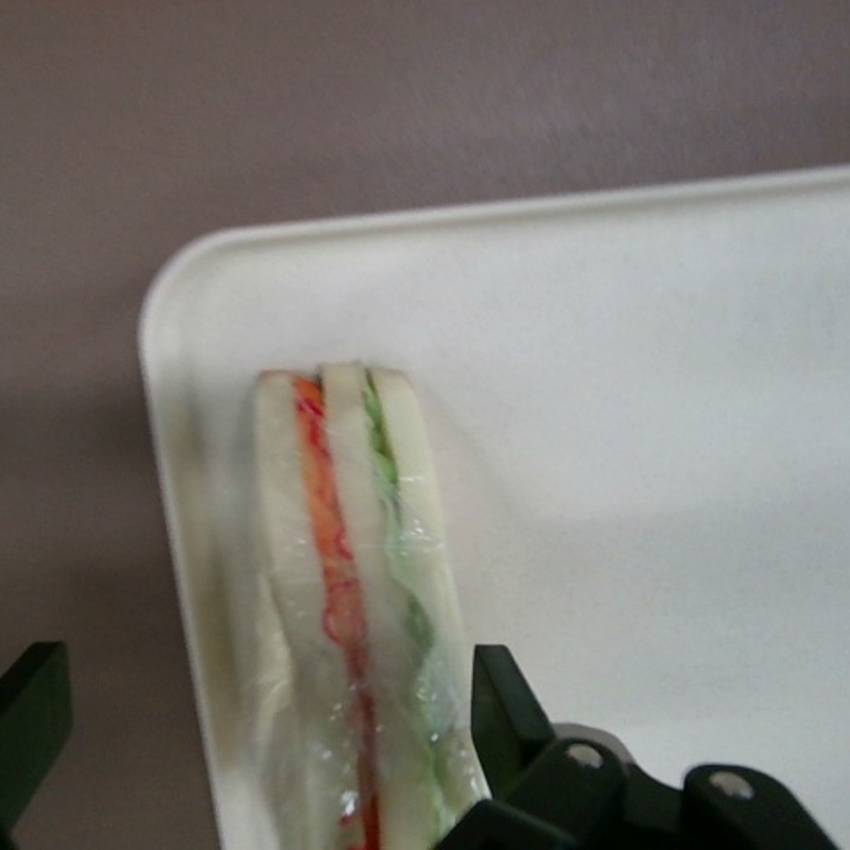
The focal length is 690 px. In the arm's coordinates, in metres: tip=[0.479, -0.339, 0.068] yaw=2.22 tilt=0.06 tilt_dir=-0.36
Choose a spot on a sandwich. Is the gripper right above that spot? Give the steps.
Sandwich: pixel (349, 585)
Where the gripper would land: (281, 633)
Error right in the image ≈ 0.017 m
Error up in the image ≈ 0.011 m
Image right, in the arm's axes = (cos(yaw), sin(yaw)) = (cos(2.22), sin(2.22)) = (-0.605, 0.797)
Image up, in the arm's axes = (-sin(yaw), cos(yaw)) = (-0.797, -0.605)
Move = error right * image right + error up * image up = 0.017 * (-0.605, 0.797) + 0.011 * (-0.797, -0.605) = (-0.019, 0.007) m
Goal = tip + move = (0.479, -0.339) + (-0.019, 0.007) = (0.460, -0.332) m
Distance to move = sqrt((-0.019)^2 + 0.007^2) = 0.02025 m
Lined up (within 0.02 m)? 0.02025 >= 0.02, so no
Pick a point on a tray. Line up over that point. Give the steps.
Tray: pixel (677, 445)
Where the gripper would land: (281, 633)
Error right in the image ≈ 0.121 m
Error up in the image ≈ 0.037 m
Image right, in the arm's axes = (cos(yaw), sin(yaw)) = (cos(2.22), sin(2.22)) = (-0.605, 0.797)
Image up, in the arm's axes = (-sin(yaw), cos(yaw)) = (-0.797, -0.605)
Move = error right * image right + error up * image up = 0.121 * (-0.605, 0.797) + 0.037 * (-0.797, -0.605) = (-0.103, 0.074) m
Goal = tip + move = (0.479, -0.339) + (-0.103, 0.074) = (0.376, -0.265) m
Distance to move = sqrt((-0.103)^2 + 0.074^2) = 0.127 m
Lined up before the move (within 0.02 m)? 0.127 >= 0.02, so no
